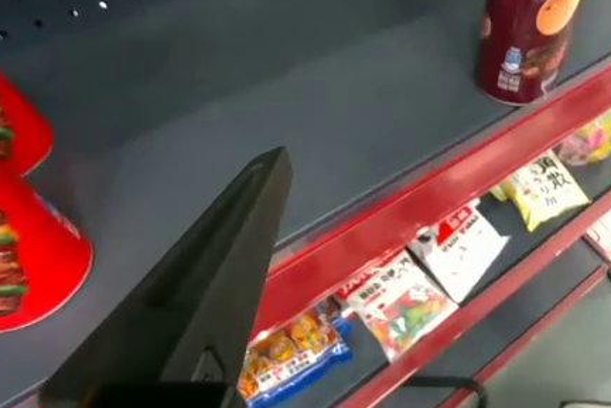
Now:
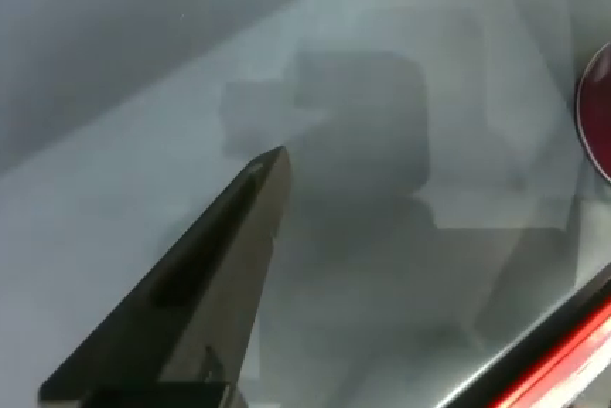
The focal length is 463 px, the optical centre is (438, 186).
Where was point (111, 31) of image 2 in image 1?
[290, 45]
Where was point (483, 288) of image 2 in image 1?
[443, 122]
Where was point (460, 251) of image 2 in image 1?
[434, 111]
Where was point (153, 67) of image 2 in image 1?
[307, 56]
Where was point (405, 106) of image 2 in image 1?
[411, 68]
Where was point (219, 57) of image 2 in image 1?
[334, 53]
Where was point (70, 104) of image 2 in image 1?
[272, 66]
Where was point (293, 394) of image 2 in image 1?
[361, 153]
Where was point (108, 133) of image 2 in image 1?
[287, 75]
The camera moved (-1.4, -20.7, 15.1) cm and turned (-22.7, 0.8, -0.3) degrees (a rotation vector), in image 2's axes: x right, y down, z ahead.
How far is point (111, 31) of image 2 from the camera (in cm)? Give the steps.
In image 1: (290, 45)
Lens distortion: small
Corrected for the turn = (290, 45) rotated by (22.7, -0.8, 0.3) degrees = (247, -200)
Parallax in y = -200 − 31 = -231 px
Pixels from centre = -200 − 186 = -386 px
Depth = (focal length × move down − pixels from centre × move ahead) / parallax = (463 × (-20.7) − (-386) × 15.1) / (-231) = (-9584.1 − (-5828.6)) / (-231) = -3755.5 / (-231) = 16.3 cm
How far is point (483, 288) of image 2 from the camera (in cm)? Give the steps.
In image 1: (443, 122)
Lens distortion: small
Corrected for the turn = (443, 122) rotated by (22.7, -0.8, 0.3) degrees = (438, -87)
Parallax in y = -87 − 288 = -375 px
Pixels from centre = -87 − 186 = -273 px
Depth = (focal length × move down − pixels from centre × move ahead) / parallax = (463 × (-20.7) − (-273) × 15.1) / (-375) = (-9584.1 − (-4122.3)) / (-375) = -5461.8 / (-375) = 14.6 cm
